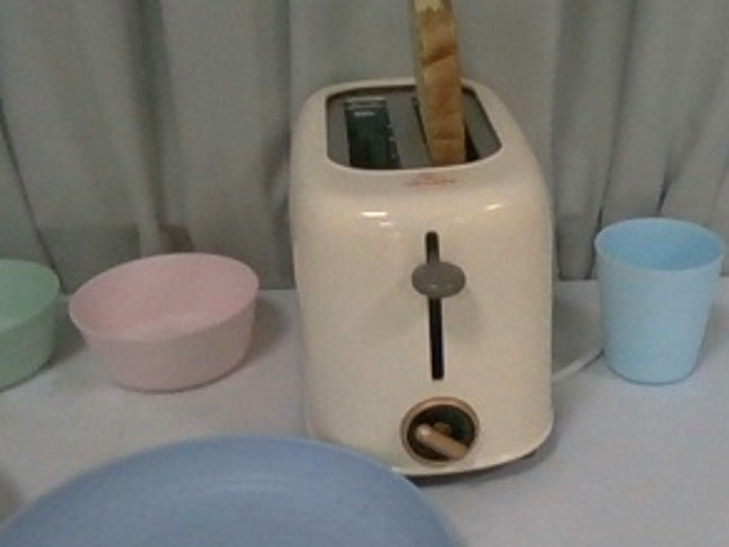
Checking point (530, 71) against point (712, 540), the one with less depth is point (712, 540).
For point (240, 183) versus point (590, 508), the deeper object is point (240, 183).
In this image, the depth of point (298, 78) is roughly 63.6 cm.
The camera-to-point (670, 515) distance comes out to 49.3 cm.
